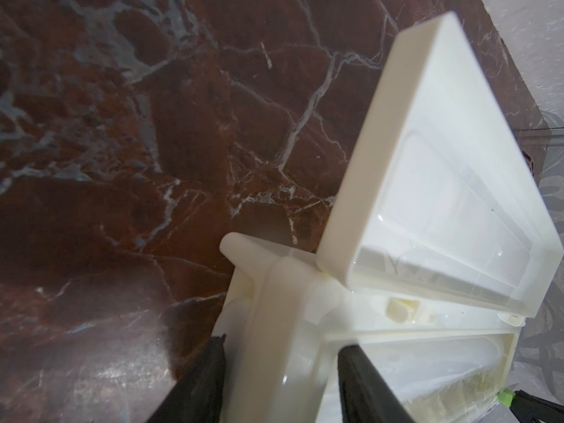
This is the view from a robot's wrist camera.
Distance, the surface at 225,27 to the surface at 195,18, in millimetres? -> 14 mm
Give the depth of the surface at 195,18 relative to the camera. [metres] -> 0.110 m
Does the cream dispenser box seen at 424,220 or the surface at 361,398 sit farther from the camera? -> the cream dispenser box seen at 424,220
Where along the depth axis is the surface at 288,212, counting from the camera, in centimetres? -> 15.7 cm
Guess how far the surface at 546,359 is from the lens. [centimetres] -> 55.9 cm
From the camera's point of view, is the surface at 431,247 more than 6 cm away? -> yep
